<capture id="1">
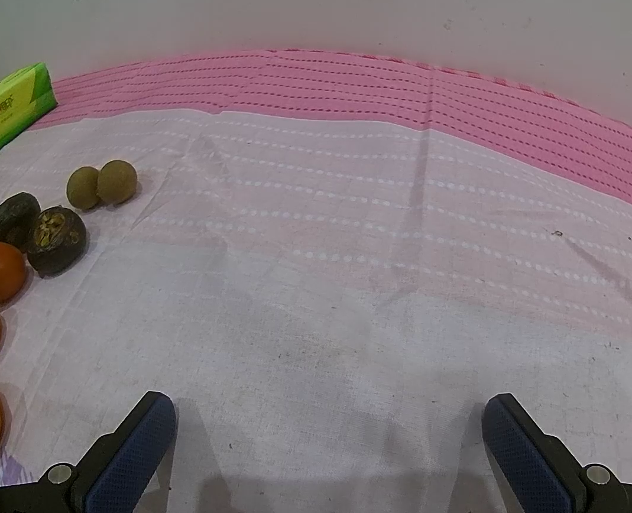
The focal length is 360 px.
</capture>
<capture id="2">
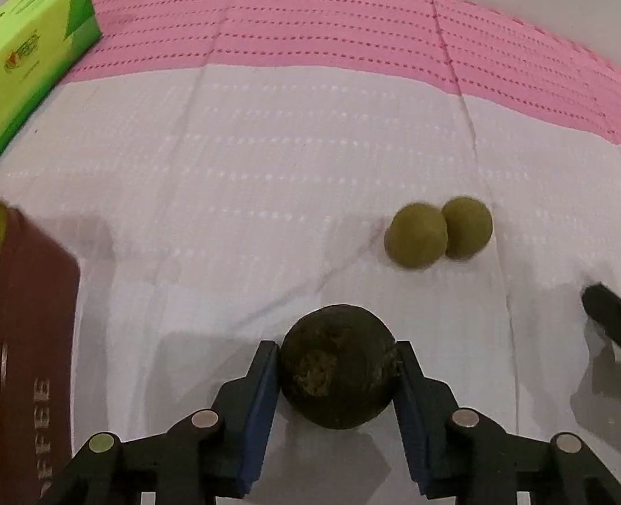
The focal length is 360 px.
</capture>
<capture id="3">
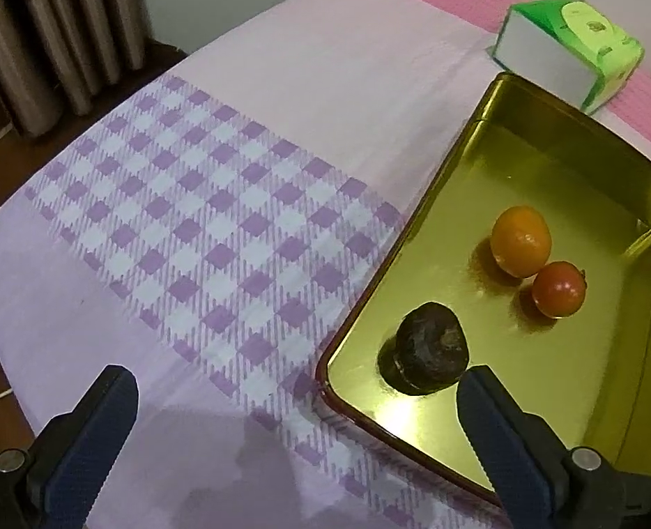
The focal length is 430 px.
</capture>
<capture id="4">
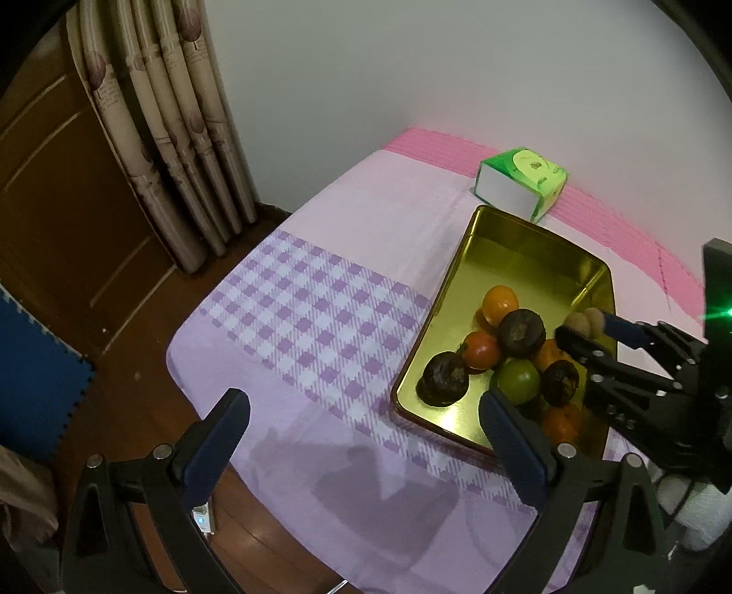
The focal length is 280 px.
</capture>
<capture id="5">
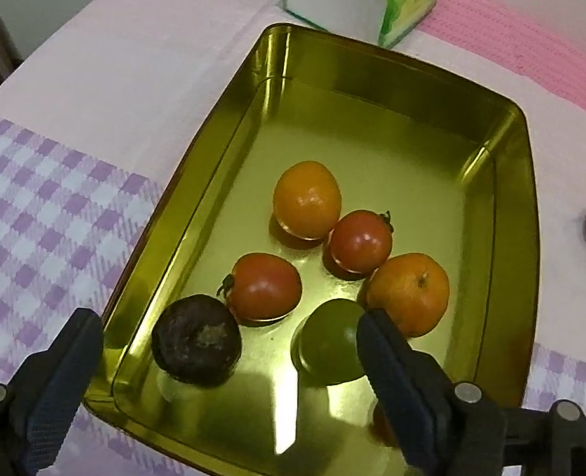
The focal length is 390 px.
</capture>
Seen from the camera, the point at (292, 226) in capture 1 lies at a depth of 7 inches.
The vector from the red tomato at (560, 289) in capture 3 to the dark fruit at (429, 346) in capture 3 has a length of 3 inches.
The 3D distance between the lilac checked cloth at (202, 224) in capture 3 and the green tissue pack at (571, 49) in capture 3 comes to 12 inches.
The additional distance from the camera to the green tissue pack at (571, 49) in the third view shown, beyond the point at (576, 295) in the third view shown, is 2 inches.
